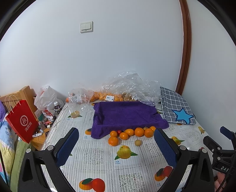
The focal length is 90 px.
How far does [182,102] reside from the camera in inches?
21.96

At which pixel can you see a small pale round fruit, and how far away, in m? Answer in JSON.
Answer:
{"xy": [137, 142], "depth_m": 0.325}

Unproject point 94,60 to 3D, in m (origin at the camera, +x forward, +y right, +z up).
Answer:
(0.580, -0.156, 0.293)

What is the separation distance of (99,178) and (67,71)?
69.5 cm

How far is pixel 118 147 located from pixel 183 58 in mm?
840

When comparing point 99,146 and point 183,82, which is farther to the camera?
point 183,82

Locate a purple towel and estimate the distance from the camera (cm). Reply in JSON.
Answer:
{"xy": [125, 116], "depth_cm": 48.9}

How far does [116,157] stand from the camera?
28.3 centimetres

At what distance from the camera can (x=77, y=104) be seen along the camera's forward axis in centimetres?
51.7

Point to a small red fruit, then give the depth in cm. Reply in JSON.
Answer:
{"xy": [118, 131], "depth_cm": 37.9}

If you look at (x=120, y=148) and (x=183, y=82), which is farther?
(x=183, y=82)

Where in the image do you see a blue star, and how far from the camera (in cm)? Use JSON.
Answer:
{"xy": [183, 116], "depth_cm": 45.3}

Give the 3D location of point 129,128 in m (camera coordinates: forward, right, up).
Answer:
(0.390, 0.059, -0.118)

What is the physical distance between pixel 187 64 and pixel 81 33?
0.871 meters

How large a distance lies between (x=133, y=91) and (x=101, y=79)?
25.5cm

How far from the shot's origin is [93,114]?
504 millimetres

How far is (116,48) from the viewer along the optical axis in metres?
0.544

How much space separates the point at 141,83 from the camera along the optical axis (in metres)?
0.596

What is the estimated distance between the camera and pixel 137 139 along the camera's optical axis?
33.9cm

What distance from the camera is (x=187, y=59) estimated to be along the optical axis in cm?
53.7

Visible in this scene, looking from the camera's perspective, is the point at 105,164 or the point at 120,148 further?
the point at 120,148
